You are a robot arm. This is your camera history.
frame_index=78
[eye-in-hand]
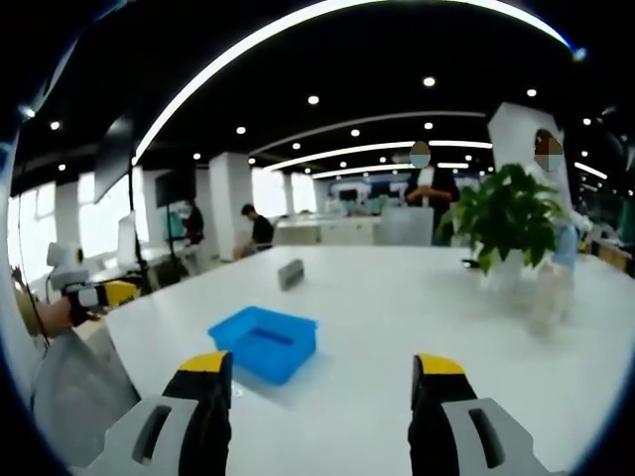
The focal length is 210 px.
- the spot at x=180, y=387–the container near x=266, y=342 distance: 29.9 centimetres
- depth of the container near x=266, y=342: 36.7 centimetres
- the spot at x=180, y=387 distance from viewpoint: 8.3 centimetres
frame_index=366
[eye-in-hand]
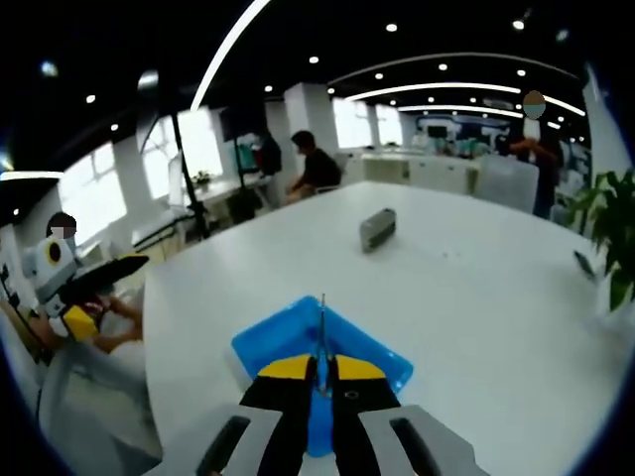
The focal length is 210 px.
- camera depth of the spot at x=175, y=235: 323.6 centimetres
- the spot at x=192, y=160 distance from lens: 317.8 centimetres
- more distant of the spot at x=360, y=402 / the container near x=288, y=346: the container near x=288, y=346
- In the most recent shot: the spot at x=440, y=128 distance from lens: 380.6 centimetres
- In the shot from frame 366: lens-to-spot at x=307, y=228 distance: 62.8 centimetres
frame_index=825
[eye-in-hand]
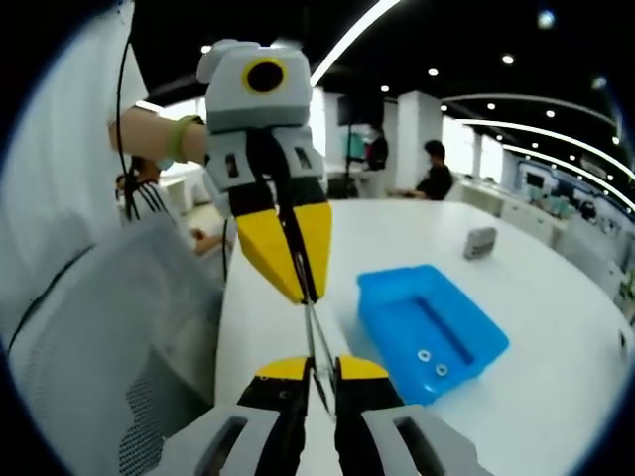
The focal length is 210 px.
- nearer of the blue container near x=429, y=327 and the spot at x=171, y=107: the blue container near x=429, y=327
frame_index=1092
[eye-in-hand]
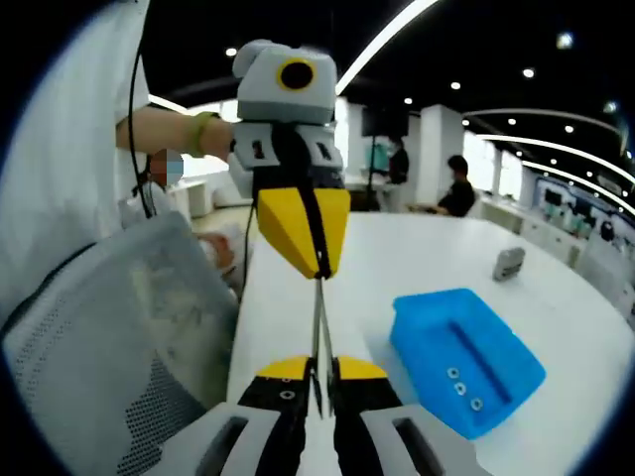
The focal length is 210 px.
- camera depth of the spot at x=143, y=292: 15.1 centimetres
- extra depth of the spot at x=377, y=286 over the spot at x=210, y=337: 11.9 centimetres
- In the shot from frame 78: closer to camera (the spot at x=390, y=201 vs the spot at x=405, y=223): the spot at x=405, y=223
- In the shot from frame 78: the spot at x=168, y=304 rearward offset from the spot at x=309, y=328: 20.8 centimetres
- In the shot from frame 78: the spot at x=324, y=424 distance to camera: 18.8 centimetres
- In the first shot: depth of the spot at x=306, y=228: 369.1 centimetres
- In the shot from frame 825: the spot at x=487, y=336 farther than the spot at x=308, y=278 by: 6.4 centimetres
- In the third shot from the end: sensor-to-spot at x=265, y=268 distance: 45.5 centimetres
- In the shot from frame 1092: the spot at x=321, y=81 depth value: 11.5 centimetres
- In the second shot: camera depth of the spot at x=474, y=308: 25.7 centimetres
